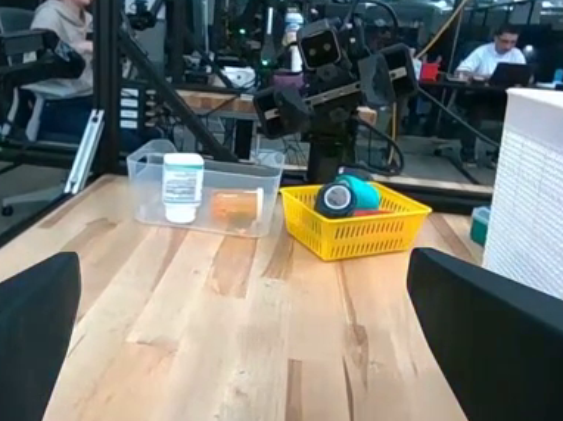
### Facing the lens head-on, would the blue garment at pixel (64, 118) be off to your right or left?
right

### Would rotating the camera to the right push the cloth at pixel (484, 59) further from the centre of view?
no

